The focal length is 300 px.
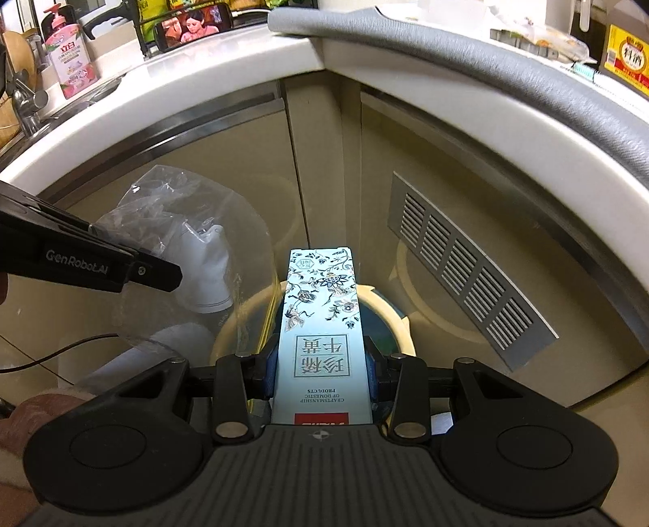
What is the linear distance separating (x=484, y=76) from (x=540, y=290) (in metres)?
0.157

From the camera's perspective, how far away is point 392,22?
0.171 meters

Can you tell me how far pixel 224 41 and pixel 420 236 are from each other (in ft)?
1.308

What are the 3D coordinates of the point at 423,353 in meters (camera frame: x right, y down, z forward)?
(0.147, 0.127, 0.427)

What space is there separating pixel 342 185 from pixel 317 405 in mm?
378

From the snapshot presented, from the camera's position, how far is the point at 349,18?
0.198 metres

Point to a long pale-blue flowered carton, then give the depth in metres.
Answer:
[320,316], 0.139 metres

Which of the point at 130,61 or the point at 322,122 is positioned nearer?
the point at 322,122

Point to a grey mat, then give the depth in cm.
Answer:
(486, 68), 12.6 cm

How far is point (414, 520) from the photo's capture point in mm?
33

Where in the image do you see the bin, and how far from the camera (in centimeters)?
(389, 312), 42.6 centimeters

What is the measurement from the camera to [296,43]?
24.8cm

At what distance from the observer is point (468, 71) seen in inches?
5.44

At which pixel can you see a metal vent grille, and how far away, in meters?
(466, 283), 0.274 meters

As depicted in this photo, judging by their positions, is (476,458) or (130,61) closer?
(476,458)

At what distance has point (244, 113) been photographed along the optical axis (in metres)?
0.288

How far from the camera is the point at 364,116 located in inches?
11.92

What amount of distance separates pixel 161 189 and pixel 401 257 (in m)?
0.285

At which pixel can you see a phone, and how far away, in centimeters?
(194,24), 42.8 centimeters

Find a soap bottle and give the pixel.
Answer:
(68, 56)

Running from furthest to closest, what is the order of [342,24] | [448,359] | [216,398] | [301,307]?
[448,359]
[342,24]
[301,307]
[216,398]

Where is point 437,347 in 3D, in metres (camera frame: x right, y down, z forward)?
(0.152, 0.105, 0.382)

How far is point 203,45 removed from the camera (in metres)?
0.369
